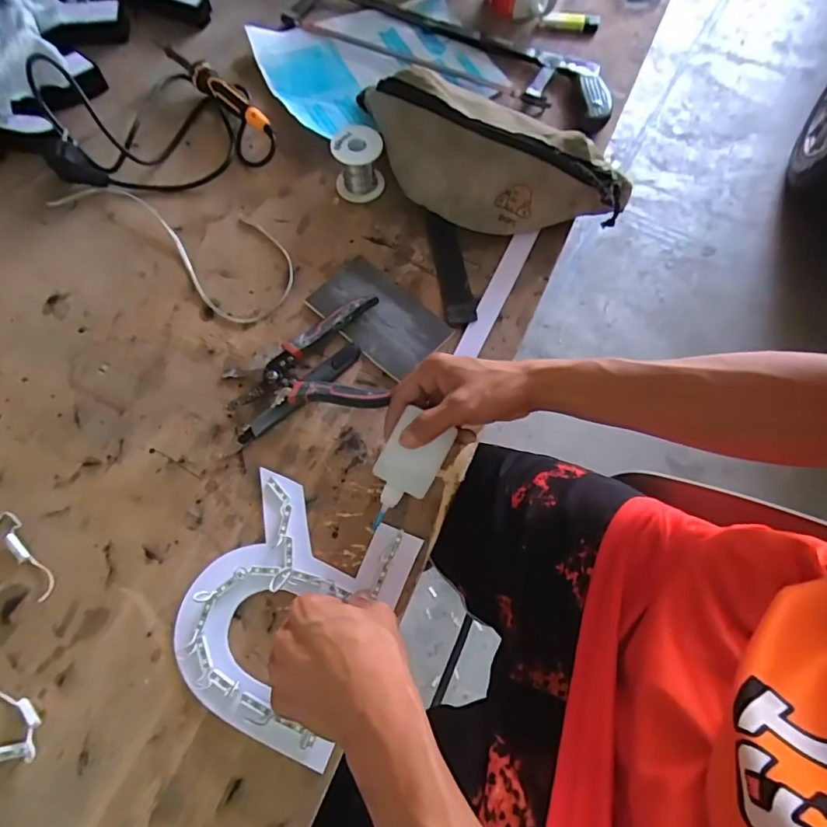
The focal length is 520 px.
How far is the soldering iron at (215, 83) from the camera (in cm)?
62.2
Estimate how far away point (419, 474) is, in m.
0.421
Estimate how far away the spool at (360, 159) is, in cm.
56.8
